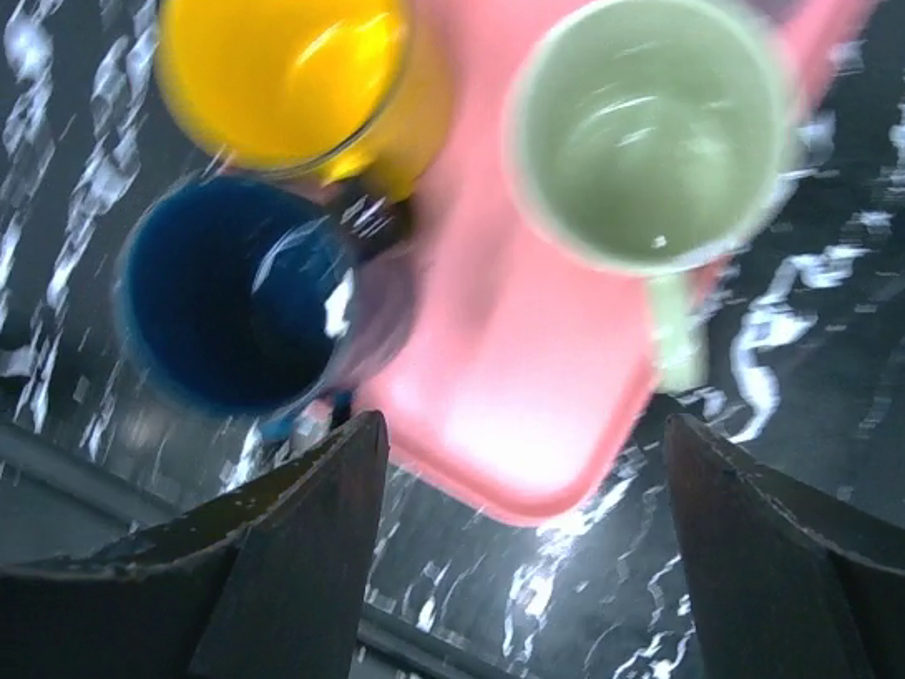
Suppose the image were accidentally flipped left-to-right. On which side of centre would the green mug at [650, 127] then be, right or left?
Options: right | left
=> left
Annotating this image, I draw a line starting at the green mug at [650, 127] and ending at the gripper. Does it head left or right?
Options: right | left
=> left
